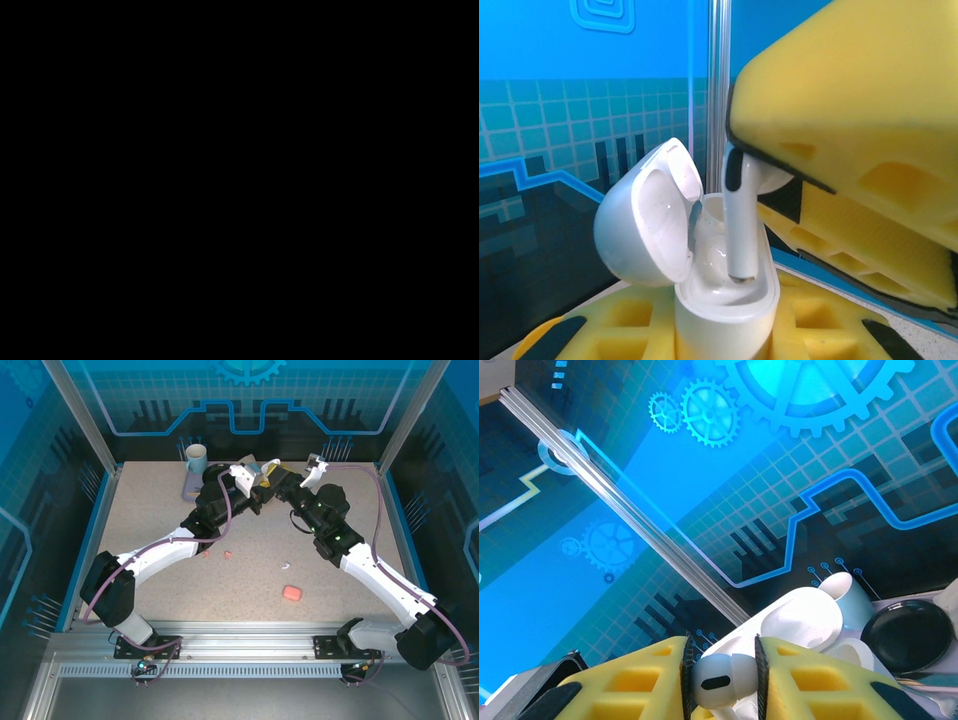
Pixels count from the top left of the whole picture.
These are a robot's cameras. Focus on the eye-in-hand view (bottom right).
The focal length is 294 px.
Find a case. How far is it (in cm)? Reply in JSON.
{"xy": [800, 623], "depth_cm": 10.1}
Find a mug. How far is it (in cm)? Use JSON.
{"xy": [850, 592], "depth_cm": 55.3}
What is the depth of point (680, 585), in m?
0.873
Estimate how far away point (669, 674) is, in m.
0.066
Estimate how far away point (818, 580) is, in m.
0.683
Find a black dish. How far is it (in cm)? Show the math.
Location: (909, 634)
Edges: (885, 606), (935, 662)
Size in the image = sqrt((935 - 885)**2 + (662 - 606)**2) = 75 px
Physical size ~ 13.0 cm
Distance from the camera = focal length * physical size / size in the image = 294 * 13.0 / 75 = 51.0 cm
